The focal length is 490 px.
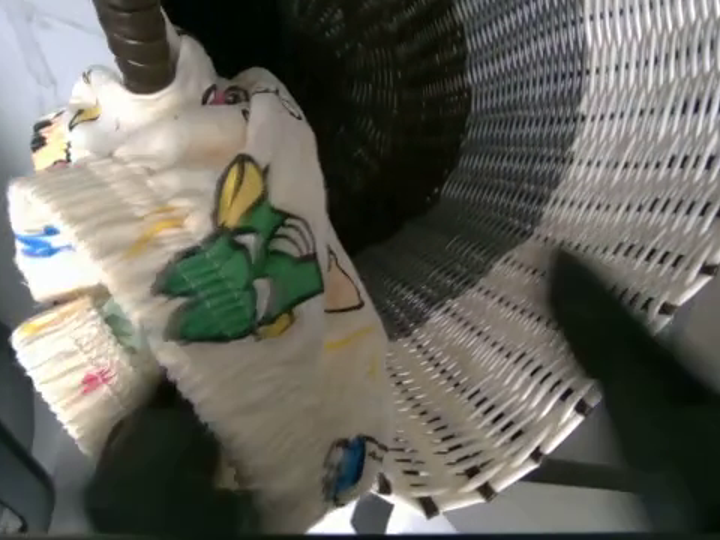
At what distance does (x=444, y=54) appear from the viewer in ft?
1.665

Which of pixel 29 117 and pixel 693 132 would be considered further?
pixel 29 117

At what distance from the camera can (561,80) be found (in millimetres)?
389

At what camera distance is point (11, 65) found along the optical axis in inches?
19.59

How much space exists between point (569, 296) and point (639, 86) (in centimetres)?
16.1

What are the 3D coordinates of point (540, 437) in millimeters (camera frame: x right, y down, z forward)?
(94, 87, 248)

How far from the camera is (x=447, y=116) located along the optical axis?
52.3 cm

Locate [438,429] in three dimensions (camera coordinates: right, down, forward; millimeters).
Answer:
(46, 94, 284)

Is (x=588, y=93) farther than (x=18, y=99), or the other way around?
(x=18, y=99)

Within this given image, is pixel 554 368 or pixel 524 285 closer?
pixel 554 368

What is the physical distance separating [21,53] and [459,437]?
562mm

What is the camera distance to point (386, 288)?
444mm

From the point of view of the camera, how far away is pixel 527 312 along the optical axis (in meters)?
0.318

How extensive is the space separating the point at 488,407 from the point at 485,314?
81 millimetres

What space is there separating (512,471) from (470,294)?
0.152 meters

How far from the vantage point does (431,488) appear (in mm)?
240

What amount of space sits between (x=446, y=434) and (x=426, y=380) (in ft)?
0.166

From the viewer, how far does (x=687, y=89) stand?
29.1 cm

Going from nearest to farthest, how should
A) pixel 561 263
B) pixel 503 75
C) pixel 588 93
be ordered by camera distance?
pixel 561 263 → pixel 588 93 → pixel 503 75

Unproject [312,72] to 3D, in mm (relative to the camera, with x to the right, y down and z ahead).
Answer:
(-58, -245, 602)

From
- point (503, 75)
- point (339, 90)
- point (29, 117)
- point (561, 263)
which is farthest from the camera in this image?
point (339, 90)

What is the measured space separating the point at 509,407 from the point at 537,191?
0.637 ft

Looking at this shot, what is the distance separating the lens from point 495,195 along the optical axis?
43.2cm
